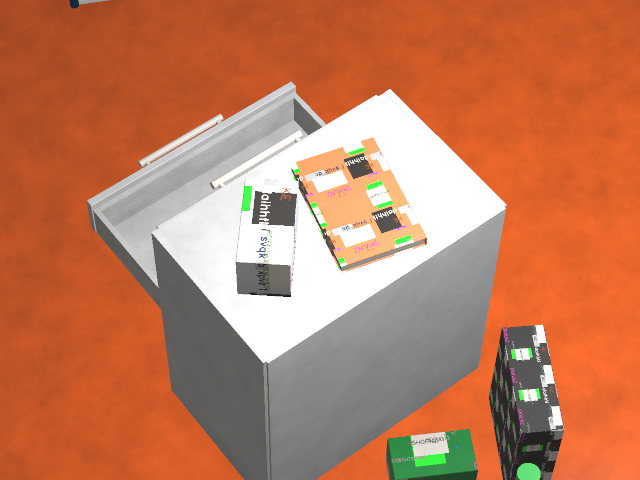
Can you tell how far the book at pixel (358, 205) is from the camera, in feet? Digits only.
7
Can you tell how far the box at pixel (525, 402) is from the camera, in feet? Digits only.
8
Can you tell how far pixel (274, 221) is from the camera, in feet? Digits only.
7
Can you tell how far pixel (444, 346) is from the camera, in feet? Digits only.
8
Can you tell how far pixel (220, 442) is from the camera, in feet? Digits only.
8
